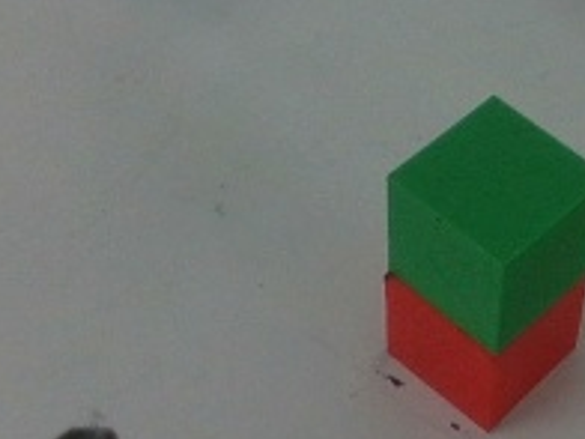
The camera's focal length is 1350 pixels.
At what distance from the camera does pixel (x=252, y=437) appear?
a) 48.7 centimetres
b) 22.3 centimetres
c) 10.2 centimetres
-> a
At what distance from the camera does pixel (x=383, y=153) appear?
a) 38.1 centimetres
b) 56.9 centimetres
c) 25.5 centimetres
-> b
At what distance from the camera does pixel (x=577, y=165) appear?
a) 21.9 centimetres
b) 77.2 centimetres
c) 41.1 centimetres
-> c
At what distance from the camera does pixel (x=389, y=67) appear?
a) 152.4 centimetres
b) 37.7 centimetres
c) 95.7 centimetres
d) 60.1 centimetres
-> d
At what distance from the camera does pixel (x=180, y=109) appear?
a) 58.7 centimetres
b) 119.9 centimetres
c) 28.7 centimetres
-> a
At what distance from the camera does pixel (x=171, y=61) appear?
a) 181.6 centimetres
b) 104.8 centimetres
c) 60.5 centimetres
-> c
